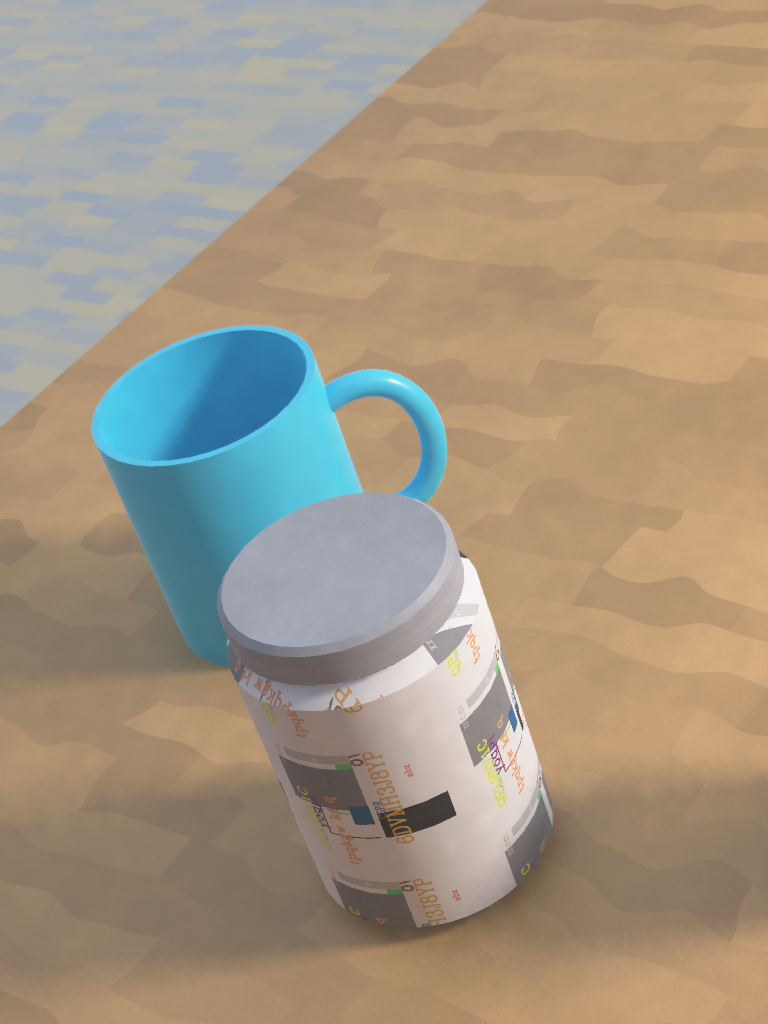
How far away from the viewer does the mug at pixel (246,474) sit? -> around 710 millimetres
What distance is the jar at pixel (386,708) from the camera at? -> around 575 millimetres
Tell me the distance from the camera to point (622,107). -> around 1031 millimetres
Looking at this photo, would you say point (237,697) is nearer to the camera than point (584,191)? -> yes
Out of point (767,597) and point (134,543), which one is the farther away? -> point (134,543)
